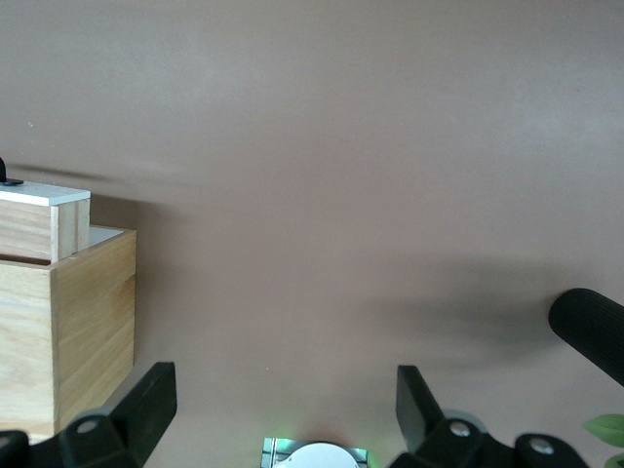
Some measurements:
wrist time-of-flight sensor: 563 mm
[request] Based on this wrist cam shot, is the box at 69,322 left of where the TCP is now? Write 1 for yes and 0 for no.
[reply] 1
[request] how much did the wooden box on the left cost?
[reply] I can't tell the price of the wooden box from a photo.
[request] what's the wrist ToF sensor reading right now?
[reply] The wrist time-of-flight sensor reads 563 mm.
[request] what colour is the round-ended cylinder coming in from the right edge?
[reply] Black
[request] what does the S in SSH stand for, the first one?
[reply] Secure
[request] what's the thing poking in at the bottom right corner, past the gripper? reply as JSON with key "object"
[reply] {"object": "leaf"}
